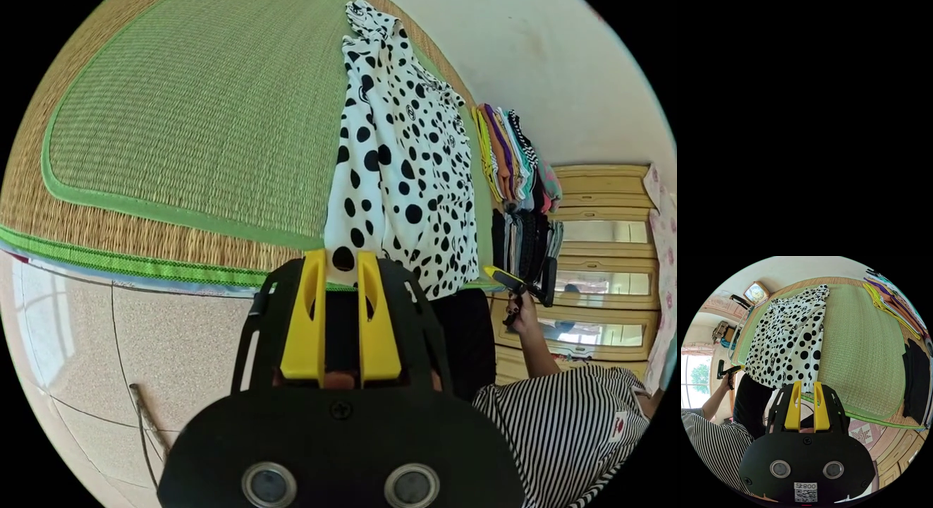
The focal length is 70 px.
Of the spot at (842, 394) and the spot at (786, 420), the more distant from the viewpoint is the spot at (842, 394).
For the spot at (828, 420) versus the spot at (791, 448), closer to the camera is the spot at (791, 448).
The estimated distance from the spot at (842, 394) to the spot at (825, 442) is 13.7 centimeters.
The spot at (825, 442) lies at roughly 4.3 centimeters from the camera.
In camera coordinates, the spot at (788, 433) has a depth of 4.8 centimeters.
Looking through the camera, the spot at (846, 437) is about 4.4 centimeters away.
